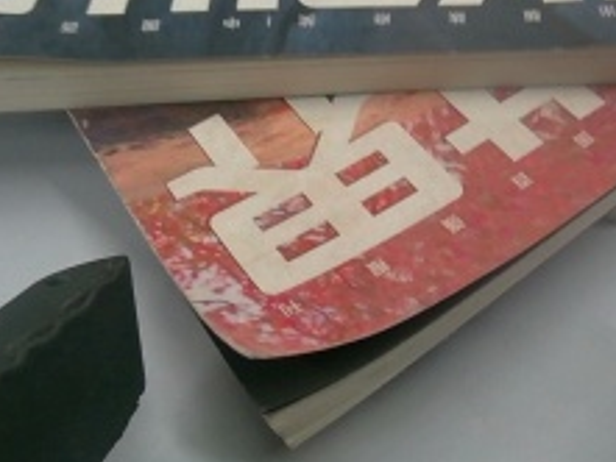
Query: If I drew a straight line from the point at (564, 68) to the red cover seen at (391, 226), how long would it be? Tell me briefly.
Result: Somewhere around 4.3 cm.
Query: Report the depth value at the point at (263, 365). Tell me briefly.
Result: 8.6 cm, roughly.
Query: How far is the red cover seen at (391, 226) from where the picture was taken? Answer in a sentence.
Result: I'd say 9.5 cm.
Query: What's the depth of the point at (18, 329) in this frame? Answer in a sentence.
Result: Its depth is about 7.0 cm.
